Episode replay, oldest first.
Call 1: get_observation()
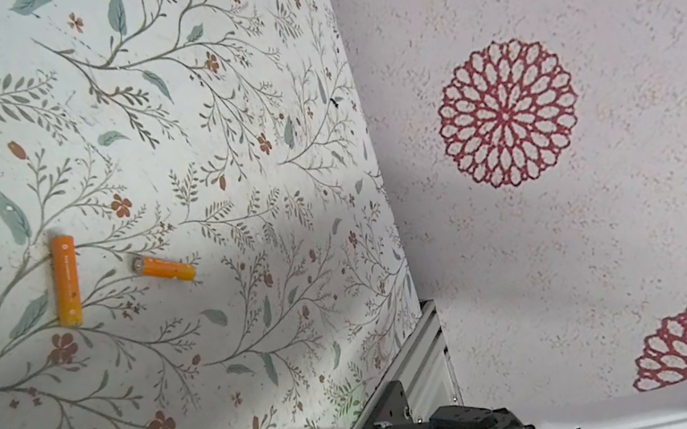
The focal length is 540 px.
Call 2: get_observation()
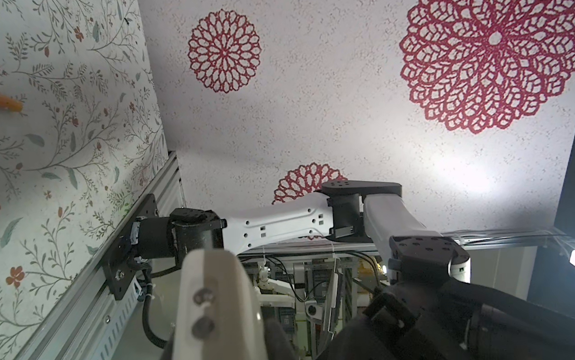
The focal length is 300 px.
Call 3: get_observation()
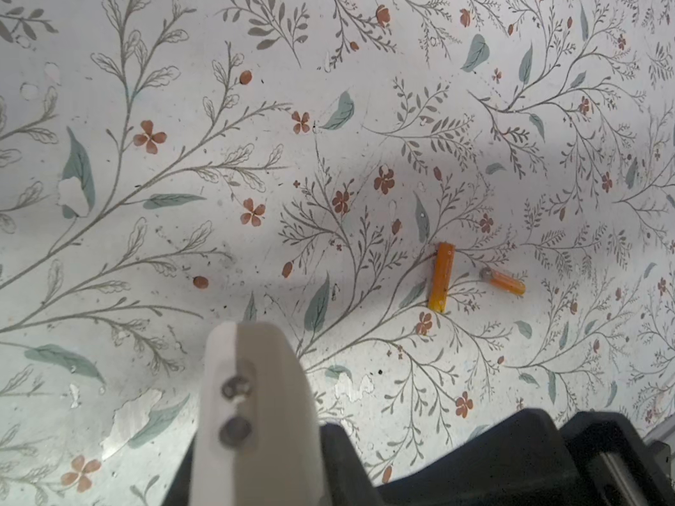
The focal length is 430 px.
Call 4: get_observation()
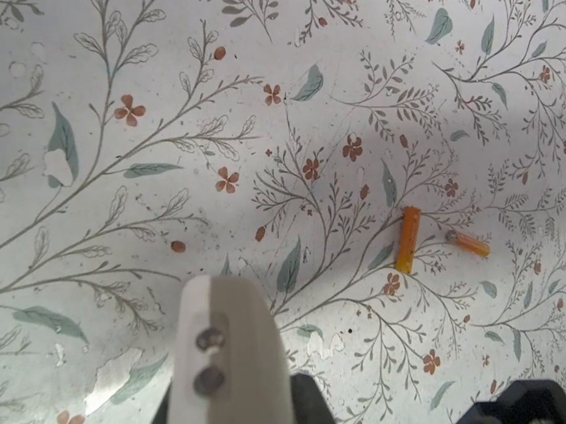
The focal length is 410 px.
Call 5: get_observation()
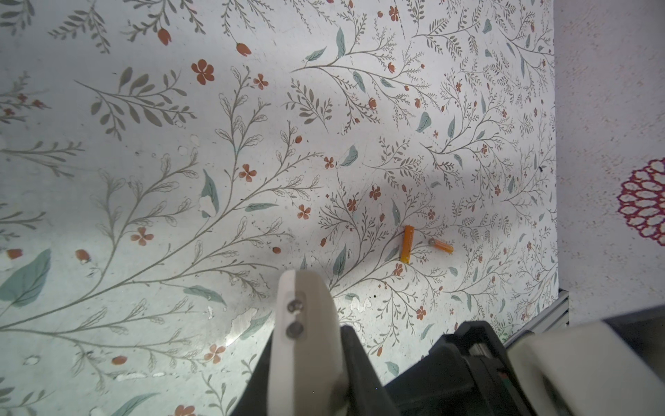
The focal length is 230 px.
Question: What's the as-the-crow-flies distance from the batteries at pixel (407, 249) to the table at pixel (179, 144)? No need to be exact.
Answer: As the crow flies, the batteries at pixel (407, 249) to the table at pixel (179, 144) is 26 cm.

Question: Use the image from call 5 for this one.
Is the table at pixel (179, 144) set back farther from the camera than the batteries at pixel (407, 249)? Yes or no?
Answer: No.

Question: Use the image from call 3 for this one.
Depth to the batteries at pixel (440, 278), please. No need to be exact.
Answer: The batteries at pixel (440, 278) are at a depth of 30 cm.

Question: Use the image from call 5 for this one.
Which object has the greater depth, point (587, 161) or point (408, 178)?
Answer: Between point (587, 161) and point (408, 178), the more distant from the lens is point (587, 161).

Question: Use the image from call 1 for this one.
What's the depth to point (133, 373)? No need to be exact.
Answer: The distance between the camera and point (133, 373) comes out to 29 cm.

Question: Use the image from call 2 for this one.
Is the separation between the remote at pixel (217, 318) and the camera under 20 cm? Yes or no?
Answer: Yes.

